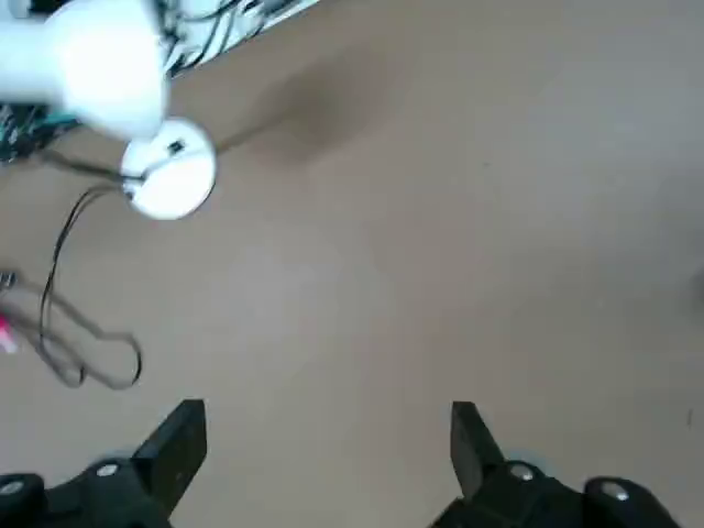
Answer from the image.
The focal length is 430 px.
The white desk lamp within 70 centimetres of the fingers' ends?
(A) No (B) Yes
(B)
